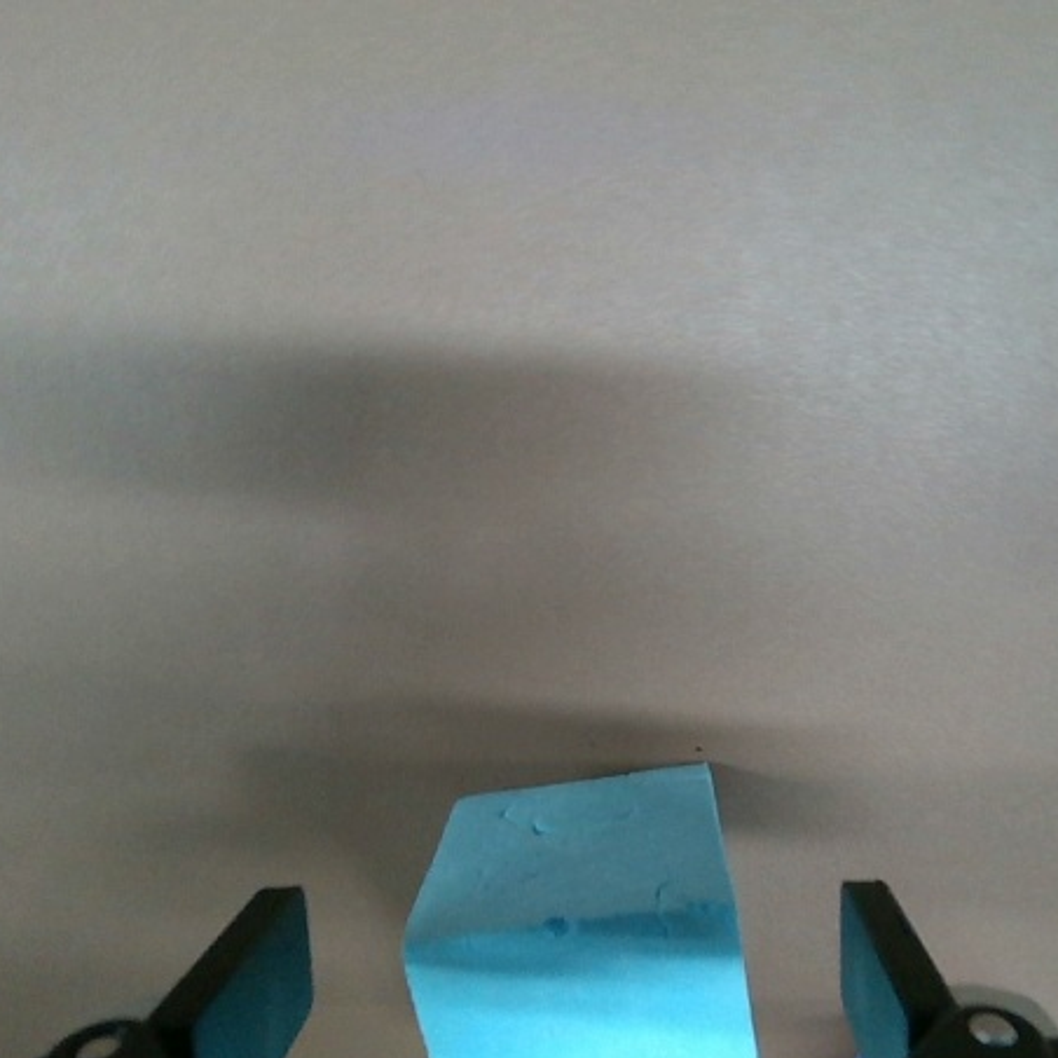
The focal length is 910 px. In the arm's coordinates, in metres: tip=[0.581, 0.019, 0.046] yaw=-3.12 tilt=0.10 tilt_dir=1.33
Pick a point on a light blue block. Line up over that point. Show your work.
Light blue block: pixel (574, 958)
Where the gripper would land: (575, 895)
Gap right in the picture ≈ 0.000 m
Gap up in the picture ≈ -0.005 m
Picture right, in the arm's axes = (cos(yaw), sin(yaw)) = (cos(-3.12), sin(-3.12)) = (-1.000, -0.022)
Picture up, in the arm's axes = (-sin(yaw), cos(yaw)) = (0.022, -1.000)
Move = gap right × picture right + gap up × picture up = 0.000 × (-1.000, -0.022) + (-0.005) × (0.022, -1.000) = (0.000, 0.005) m
New position = tip + move = (0.581, 0.019) + (0.000, 0.005) = (0.581, 0.024) m
Length of the move = √(0.000² + 0.005²) = 0.005 m
Lined up to begin with (within 0.02 m)? 0.005 < 0.02, so yes
